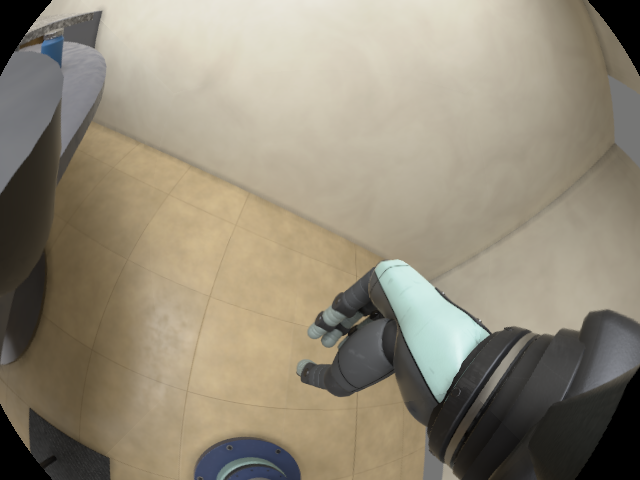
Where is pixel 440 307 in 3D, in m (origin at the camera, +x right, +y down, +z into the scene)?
(0.050, 0.028, 0.078)

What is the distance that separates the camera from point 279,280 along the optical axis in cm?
116.3

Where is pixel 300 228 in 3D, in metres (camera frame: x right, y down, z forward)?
(-0.132, -0.078, 1.464)

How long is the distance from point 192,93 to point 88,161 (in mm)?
807

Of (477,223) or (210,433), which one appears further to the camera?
(477,223)

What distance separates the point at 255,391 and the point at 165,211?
39.50 inches

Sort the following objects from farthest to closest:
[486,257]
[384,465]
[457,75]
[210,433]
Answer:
[486,257]
[384,465]
[457,75]
[210,433]

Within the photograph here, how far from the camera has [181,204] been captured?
1.028 meters

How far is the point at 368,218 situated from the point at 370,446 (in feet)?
4.988

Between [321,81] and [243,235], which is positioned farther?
[243,235]

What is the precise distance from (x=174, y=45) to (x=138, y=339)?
1379 millimetres

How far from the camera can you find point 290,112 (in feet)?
3.102

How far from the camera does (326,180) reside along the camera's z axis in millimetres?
1269

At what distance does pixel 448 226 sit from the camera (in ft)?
4.886

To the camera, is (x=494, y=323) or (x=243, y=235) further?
(x=494, y=323)

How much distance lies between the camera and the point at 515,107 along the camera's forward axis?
69.4 centimetres

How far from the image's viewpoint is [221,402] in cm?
66.2

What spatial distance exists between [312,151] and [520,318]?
6.534 ft

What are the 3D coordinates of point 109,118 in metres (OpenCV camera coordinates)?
(-1.461, -0.843, 0.813)

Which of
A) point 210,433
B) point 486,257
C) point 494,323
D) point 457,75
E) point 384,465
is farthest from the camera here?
point 486,257

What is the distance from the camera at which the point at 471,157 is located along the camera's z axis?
1.017 m

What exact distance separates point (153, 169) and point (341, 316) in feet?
4.661

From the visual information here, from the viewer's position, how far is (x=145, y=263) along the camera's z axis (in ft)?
2.525
